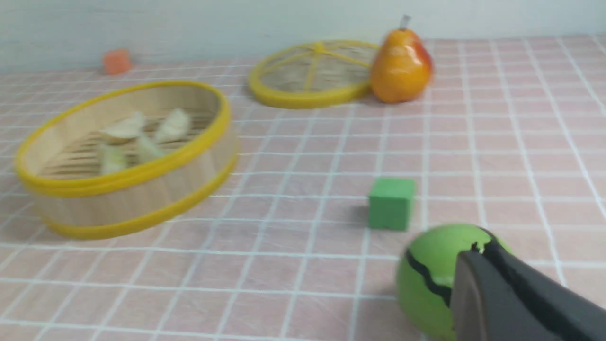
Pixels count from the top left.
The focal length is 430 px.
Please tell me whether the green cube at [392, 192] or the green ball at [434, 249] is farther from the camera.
It would be the green cube.
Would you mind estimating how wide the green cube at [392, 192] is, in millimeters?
Around 37 mm, I'd say.
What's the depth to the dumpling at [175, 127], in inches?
19.9 in or so.
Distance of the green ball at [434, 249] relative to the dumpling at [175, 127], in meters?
They're about 0.356 m apart.
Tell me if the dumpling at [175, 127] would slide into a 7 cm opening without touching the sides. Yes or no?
Yes.
